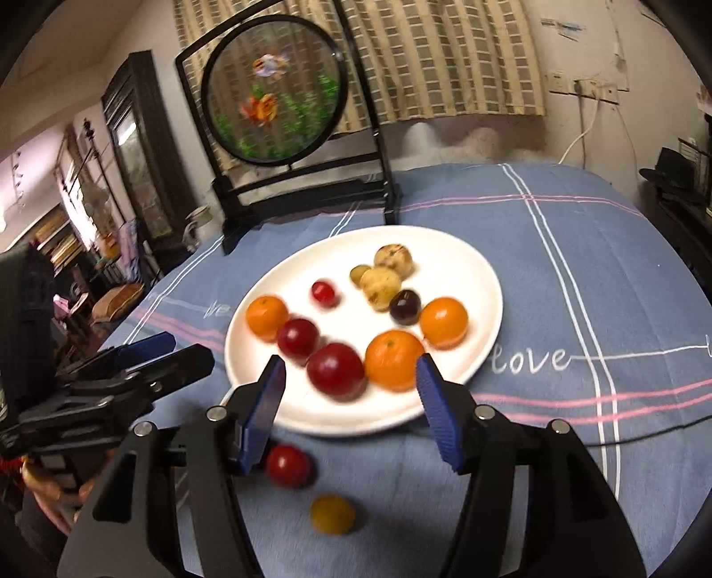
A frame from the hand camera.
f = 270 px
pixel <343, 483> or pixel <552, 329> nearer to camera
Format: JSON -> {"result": "pixel <343, 483>"}
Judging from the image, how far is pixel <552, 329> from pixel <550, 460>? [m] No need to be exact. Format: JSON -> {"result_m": 0.17}
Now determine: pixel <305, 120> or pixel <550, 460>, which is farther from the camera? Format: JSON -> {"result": "pixel <305, 120>"}
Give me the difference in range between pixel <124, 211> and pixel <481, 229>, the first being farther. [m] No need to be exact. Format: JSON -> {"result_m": 1.15}
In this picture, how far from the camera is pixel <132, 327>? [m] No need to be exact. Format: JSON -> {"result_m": 0.37}
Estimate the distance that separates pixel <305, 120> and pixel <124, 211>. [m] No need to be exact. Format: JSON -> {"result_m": 1.99}
